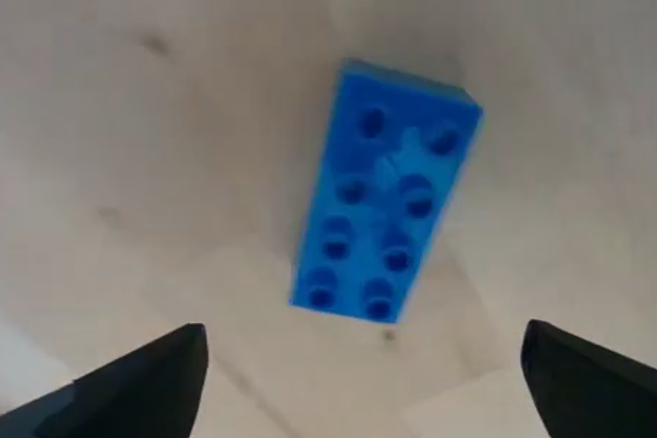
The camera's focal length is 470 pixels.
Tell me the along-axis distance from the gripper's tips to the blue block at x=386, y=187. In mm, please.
21 millimeters.
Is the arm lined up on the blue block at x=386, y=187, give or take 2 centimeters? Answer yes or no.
No.
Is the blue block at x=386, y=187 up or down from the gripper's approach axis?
Up.
